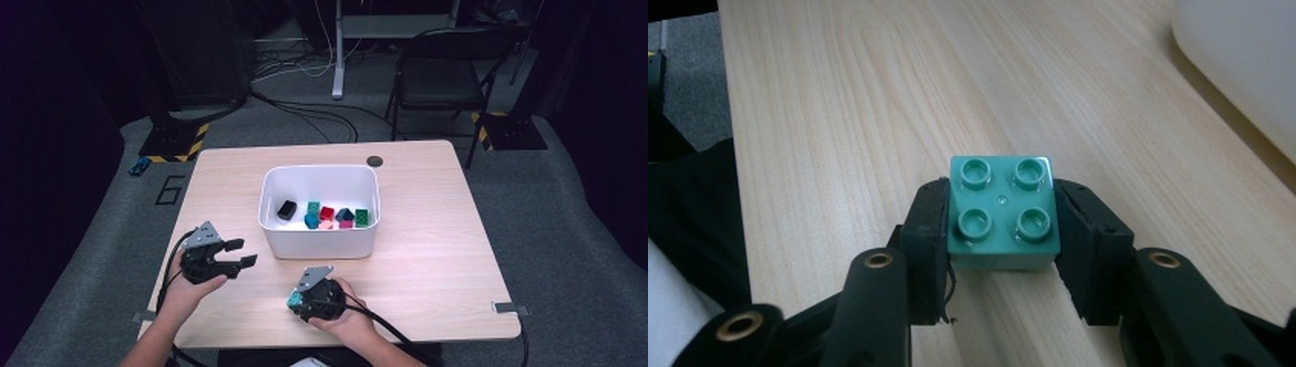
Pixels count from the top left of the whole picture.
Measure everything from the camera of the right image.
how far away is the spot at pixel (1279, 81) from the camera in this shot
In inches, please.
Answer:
4.4
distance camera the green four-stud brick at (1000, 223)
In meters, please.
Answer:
0.089
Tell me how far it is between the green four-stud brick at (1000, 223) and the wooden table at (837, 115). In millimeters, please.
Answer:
96
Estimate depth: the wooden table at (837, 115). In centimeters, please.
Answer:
14.5
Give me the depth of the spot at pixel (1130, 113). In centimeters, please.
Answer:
14.1
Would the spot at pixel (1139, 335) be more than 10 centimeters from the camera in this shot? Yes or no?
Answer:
no
